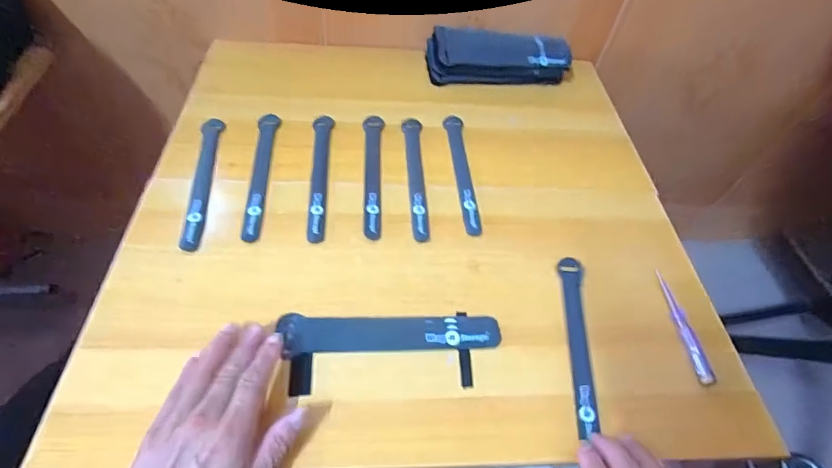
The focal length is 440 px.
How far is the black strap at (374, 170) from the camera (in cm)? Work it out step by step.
Opposite edges: (373, 115), (373, 240)
True size ≈ 14.8 cm
Apparent size = 240 - 115 = 125 px
Depth = focal length × true size / apparent size = 440 × 14.8 / 125 = 52.1 cm
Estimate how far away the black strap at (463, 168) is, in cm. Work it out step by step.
Opposite edges: (451, 115), (476, 236)
True size ≈ 15.1 cm
Apparent size = √((476 - 451)² + (236 - 115)²) = 124 px
Depth = focal length × true size / apparent size = 440 × 15.1 / 124 = 53.6 cm
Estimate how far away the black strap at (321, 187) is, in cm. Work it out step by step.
Opposite edges: (324, 115), (316, 243)
True size ≈ 15.0 cm
Apparent size = √((324 - 316)² + (243 - 115)²) = 128 px
Depth = focal length × true size / apparent size = 440 × 15.0 / 128 = 51.6 cm
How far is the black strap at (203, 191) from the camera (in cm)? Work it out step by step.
Opposite edges: (215, 118), (187, 251)
True size ≈ 15.2 cm
Apparent size = √((215 - 187)² + (251 - 118)²) = 136 px
Depth = focal length × true size / apparent size = 440 × 15.2 / 136 = 49.2 cm
